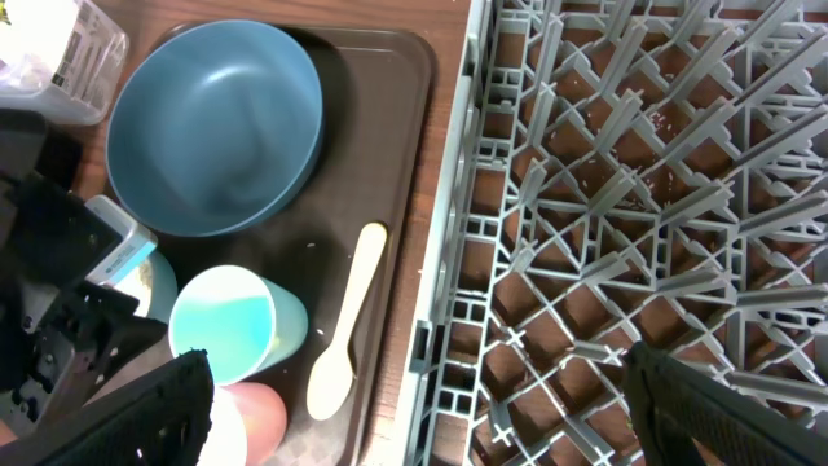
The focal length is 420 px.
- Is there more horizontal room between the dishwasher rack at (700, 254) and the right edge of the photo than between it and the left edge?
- No.
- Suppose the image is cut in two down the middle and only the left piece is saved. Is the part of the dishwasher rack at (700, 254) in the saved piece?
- No.
